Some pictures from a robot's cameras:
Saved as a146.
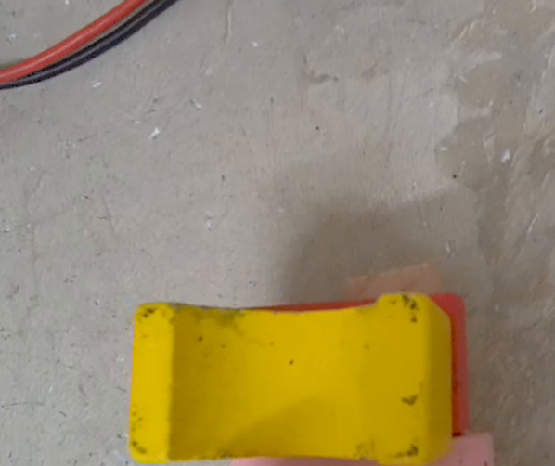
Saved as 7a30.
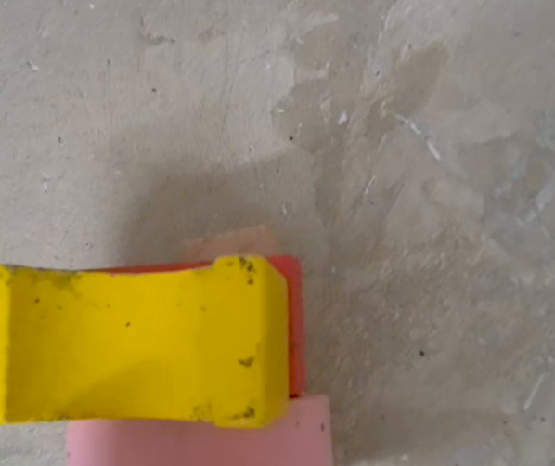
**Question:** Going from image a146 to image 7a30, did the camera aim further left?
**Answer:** No

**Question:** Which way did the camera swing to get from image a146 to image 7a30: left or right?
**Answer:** Right

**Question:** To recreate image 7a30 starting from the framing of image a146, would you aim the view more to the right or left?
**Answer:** Right

